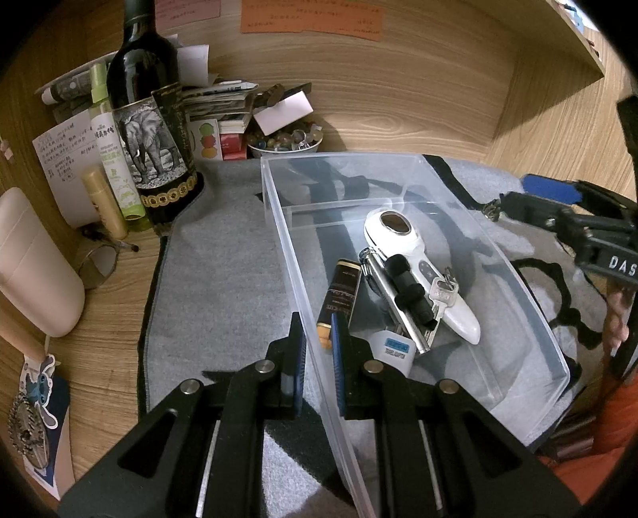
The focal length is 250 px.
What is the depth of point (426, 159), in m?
0.380
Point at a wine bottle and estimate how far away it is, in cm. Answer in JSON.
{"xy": [148, 131], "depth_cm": 14.6}
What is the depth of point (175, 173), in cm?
19.0
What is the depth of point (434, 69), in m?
0.295
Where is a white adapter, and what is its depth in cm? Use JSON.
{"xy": [392, 350], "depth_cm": 13.2}
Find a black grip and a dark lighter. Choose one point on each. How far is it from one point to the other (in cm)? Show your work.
Black grip: at (403, 295), depth ≈ 17.6 cm
Dark lighter: at (339, 295), depth ≈ 18.5 cm
Gap across the image ≈ 4.8 cm
Depth gap = 18.5 - 17.6 = 0.9 cm
Distance = sqrt(gap across the image^2 + depth gap^2) = sqrt(4.8^2 + 0.9^2) = 4.9 cm
